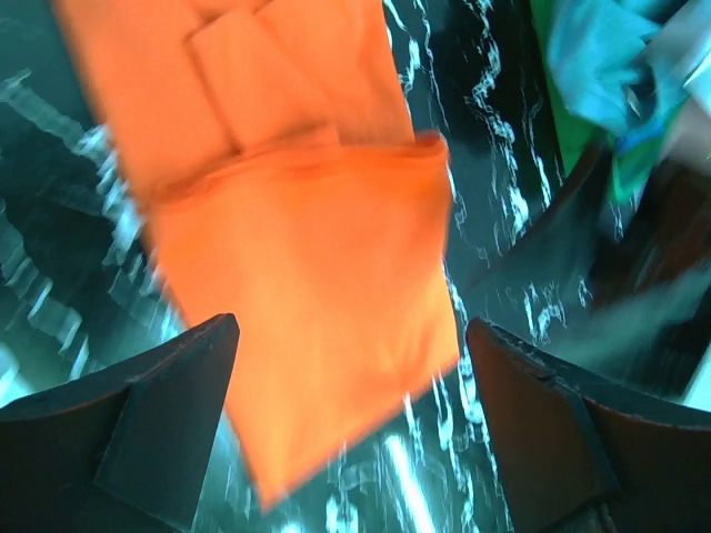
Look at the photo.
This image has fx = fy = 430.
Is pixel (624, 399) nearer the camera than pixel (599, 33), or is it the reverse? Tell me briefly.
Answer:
That's pixel (624, 399).
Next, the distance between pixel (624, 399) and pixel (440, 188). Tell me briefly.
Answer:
Approximately 237 mm.
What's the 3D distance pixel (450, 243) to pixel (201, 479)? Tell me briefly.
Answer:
About 320 mm.
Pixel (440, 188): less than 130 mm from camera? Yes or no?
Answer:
no
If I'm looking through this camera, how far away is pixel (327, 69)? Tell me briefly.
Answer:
It's about 297 mm away.
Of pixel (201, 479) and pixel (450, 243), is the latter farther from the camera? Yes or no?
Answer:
yes
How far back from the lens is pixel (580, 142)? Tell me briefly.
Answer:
Approximately 461 mm.
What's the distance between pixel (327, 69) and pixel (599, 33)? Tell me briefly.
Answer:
Close to 230 mm.
